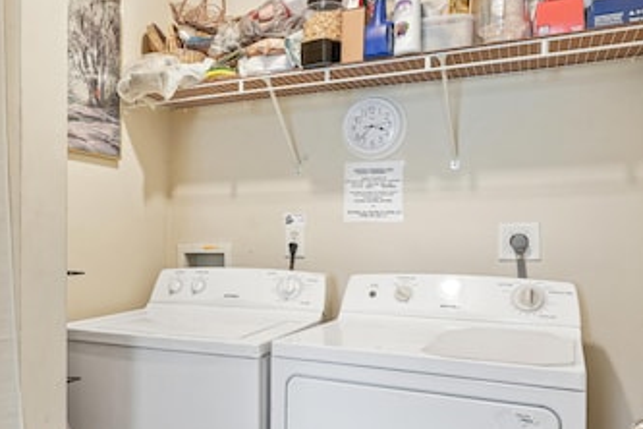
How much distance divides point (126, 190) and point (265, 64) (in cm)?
76

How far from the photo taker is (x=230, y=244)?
234 cm

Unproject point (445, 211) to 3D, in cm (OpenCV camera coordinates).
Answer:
(43, 0, 212)

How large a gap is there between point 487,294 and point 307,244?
0.71 meters

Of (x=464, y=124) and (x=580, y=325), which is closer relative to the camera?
(x=580, y=325)

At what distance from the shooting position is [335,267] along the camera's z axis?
2207mm

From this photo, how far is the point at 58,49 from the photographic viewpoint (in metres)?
0.93

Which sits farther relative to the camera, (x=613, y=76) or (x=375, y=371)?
(x=613, y=76)

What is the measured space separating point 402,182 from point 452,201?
0.63 ft

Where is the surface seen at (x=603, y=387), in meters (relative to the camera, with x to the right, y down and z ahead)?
(0.90, 0.57, 1.95)

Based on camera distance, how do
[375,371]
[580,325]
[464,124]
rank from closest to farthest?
[375,371]
[580,325]
[464,124]

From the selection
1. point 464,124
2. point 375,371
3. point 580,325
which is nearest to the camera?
point 375,371

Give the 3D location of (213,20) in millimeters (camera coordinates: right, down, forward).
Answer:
(-465, -808, 2286)

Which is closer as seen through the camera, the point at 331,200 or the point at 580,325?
the point at 580,325

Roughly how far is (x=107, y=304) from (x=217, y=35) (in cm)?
117

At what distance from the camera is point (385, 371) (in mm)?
1371

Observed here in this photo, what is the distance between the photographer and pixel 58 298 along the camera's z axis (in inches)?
36.4

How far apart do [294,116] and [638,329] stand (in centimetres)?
141

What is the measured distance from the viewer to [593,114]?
79.3 inches

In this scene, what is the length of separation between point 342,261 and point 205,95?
0.87m

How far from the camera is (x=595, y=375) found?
6.43 ft

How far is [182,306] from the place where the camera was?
2.14 m

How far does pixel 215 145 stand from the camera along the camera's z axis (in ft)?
7.90
